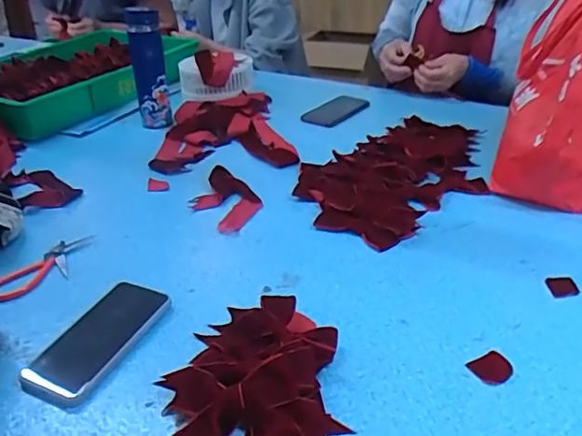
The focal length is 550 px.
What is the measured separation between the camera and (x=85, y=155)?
3.209 feet

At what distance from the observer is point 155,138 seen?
3.483ft

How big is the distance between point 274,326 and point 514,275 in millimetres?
308

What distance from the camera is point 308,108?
1.13 meters

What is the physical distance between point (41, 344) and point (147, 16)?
0.61 m

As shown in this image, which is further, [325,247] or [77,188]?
[77,188]

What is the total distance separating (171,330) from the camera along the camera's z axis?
0.59 metres

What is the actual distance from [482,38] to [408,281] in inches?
30.19

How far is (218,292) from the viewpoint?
636 millimetres

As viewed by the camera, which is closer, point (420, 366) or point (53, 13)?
point (420, 366)

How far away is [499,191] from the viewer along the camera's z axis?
82.8 centimetres

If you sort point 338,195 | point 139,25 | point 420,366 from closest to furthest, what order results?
point 420,366
point 338,195
point 139,25

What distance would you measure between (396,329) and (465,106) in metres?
0.69

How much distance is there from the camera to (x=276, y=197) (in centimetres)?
82.8

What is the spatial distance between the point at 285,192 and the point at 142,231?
0.719 feet

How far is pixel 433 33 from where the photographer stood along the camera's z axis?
1.26 meters

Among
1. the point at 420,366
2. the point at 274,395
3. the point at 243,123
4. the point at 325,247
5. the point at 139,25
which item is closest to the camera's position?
the point at 274,395

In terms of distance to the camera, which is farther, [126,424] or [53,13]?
[53,13]

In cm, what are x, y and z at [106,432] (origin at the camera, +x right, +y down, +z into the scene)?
(-16.3, 19.1, 47.8)

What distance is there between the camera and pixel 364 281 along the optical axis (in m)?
0.66

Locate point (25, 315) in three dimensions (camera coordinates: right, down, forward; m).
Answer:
(-0.300, 0.111, 0.604)

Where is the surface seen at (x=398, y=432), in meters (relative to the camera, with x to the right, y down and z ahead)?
(0.093, 0.187, 0.482)

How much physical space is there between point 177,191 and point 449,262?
42.5cm
